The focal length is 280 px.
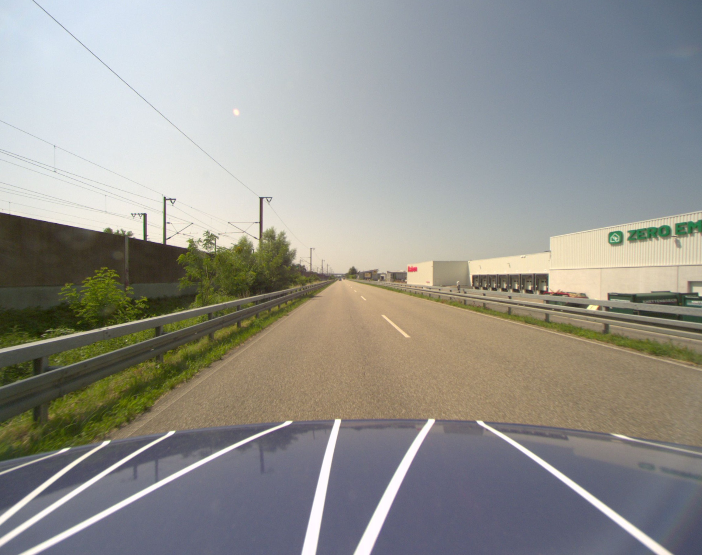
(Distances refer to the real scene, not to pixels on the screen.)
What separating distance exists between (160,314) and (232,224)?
24.5 metres

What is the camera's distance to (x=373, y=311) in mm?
13274

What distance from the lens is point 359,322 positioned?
10.3 metres

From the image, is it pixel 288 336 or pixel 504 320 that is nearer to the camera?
pixel 288 336

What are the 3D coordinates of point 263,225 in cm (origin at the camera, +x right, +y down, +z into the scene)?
(-1133, -663, 3505)

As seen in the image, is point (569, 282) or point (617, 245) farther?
point (569, 282)

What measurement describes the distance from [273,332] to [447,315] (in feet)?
23.7

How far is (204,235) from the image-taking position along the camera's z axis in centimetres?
1313

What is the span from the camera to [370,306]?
15561 mm

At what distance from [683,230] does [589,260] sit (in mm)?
8032

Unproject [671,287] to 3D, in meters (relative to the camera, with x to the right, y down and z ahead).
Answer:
(26.16, 0.87, 24.05)

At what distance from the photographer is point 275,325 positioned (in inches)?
392

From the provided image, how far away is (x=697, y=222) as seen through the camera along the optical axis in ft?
73.9

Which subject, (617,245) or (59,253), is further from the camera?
(617,245)

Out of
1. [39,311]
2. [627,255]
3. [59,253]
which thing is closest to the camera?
[39,311]

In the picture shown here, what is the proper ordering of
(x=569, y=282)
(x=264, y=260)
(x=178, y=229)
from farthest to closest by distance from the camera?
(x=178, y=229), (x=569, y=282), (x=264, y=260)

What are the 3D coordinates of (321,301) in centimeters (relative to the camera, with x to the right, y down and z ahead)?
(-226, 172, 1988)

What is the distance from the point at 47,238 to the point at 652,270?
40.0 metres

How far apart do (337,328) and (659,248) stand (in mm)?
31264

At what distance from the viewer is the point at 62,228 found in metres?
9.49

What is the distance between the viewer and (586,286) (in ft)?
103

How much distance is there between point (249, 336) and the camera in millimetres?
7523

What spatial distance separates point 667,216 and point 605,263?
6.58 metres
